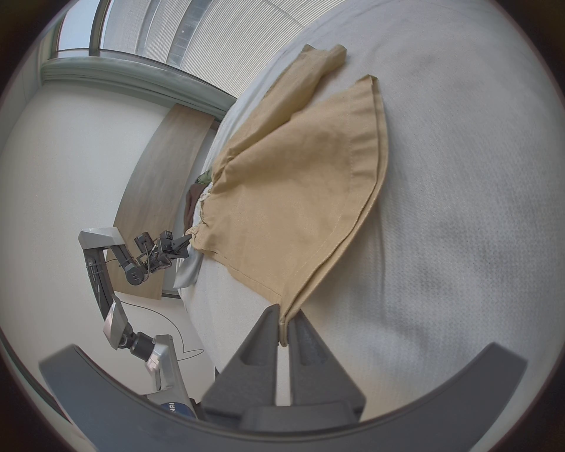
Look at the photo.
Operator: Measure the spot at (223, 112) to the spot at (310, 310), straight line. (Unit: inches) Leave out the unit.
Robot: 60.2
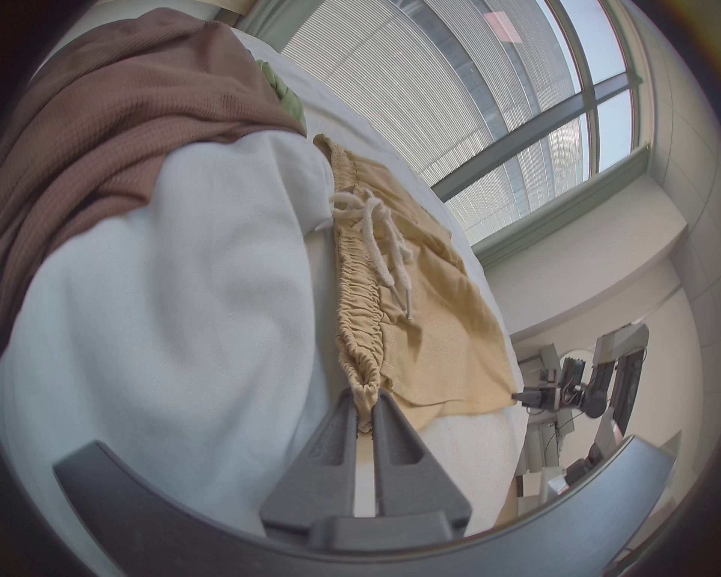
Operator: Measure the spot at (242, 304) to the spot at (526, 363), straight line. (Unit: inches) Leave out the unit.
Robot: 109.3
